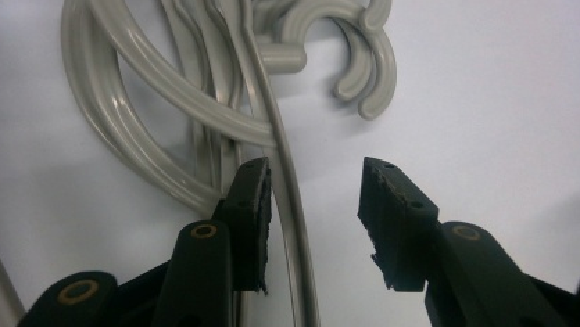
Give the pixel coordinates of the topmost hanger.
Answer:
(285, 169)

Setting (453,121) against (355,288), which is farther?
(453,121)

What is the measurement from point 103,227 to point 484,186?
20.9 cm

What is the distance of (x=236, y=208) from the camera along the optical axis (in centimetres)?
7.2

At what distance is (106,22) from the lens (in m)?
0.083

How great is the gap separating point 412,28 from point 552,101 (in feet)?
0.429

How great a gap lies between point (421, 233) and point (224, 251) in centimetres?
4.6

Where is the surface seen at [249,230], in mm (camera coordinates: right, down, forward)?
(-10, 16, 71)

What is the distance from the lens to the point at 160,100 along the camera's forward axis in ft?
0.418

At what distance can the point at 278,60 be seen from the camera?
0.353 ft

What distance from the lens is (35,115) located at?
0.113m

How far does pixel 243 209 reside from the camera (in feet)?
0.234

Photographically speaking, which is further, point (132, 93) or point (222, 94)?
point (132, 93)

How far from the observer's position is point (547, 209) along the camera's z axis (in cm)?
20.7

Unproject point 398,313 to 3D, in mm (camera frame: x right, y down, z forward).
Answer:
(58, 80, 159)

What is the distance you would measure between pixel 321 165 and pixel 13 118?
4.98 inches

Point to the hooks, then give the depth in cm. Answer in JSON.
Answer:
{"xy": [364, 60], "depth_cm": 16.0}

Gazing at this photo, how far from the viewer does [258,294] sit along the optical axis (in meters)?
0.135

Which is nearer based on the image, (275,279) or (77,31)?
(77,31)
